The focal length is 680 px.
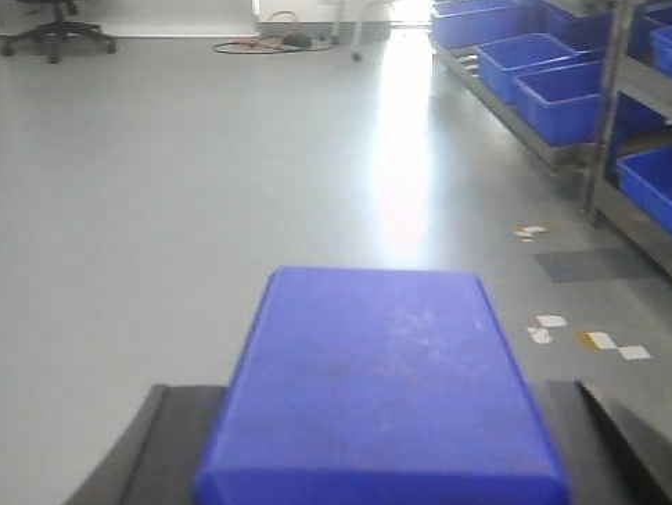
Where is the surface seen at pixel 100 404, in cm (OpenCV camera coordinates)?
(-52.2, 33.7, 156.6)

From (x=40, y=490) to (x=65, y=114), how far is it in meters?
2.229

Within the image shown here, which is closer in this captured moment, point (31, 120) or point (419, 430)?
point (419, 430)

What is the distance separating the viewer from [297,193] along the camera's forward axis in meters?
2.469

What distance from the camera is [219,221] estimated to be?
2.303m

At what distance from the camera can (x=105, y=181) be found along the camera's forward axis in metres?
2.575

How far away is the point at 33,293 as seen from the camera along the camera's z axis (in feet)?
6.395

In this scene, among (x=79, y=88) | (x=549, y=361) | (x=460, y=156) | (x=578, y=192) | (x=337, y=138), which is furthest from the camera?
(x=79, y=88)

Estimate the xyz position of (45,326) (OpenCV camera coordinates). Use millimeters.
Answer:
(-747, 190, 1820)

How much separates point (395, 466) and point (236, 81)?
3735 mm

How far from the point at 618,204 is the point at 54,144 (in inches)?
86.39

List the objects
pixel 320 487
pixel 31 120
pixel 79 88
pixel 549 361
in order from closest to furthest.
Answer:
pixel 320 487 < pixel 549 361 < pixel 31 120 < pixel 79 88

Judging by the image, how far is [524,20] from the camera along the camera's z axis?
132.10 inches

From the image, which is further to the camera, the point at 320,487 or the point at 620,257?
the point at 620,257

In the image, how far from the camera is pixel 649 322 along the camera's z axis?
5.766 ft

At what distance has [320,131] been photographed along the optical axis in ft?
9.853

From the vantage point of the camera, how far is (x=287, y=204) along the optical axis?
2395 millimetres

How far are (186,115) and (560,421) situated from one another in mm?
3247

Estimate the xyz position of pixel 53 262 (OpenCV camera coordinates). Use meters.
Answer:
(-0.833, 0.030, 2.083)

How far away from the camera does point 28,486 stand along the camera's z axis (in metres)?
1.380

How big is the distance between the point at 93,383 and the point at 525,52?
2.143m

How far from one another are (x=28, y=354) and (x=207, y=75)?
2.339 meters

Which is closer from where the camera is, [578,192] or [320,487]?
[320,487]
